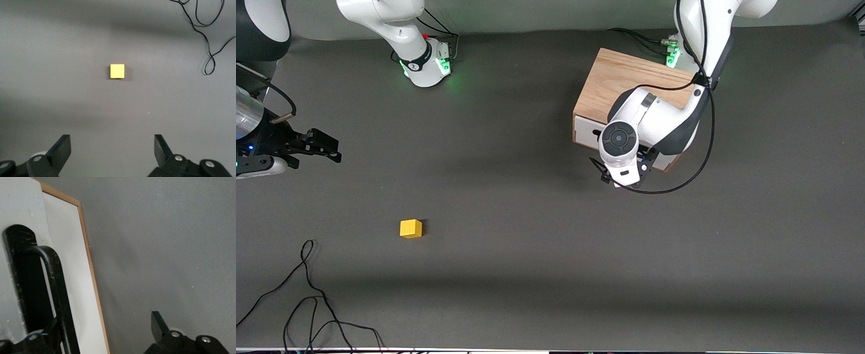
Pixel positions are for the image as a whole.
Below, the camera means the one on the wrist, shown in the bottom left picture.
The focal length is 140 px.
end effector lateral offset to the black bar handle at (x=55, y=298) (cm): left 4.1
